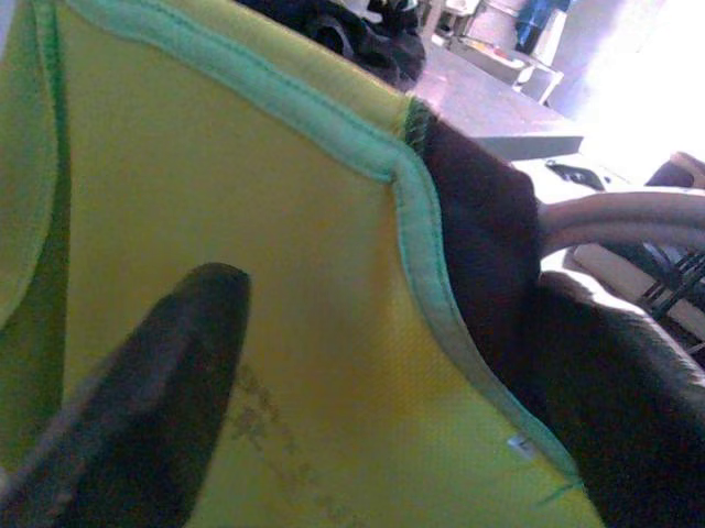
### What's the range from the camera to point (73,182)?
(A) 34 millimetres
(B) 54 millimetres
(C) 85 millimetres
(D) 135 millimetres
D

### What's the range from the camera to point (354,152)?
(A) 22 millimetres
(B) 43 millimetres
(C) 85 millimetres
C

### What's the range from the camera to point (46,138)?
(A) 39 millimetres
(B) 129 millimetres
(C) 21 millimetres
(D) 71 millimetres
B

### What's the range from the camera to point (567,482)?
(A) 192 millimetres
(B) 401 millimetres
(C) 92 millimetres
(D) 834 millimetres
C

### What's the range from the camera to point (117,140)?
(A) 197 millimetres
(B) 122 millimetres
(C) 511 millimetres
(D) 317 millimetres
B

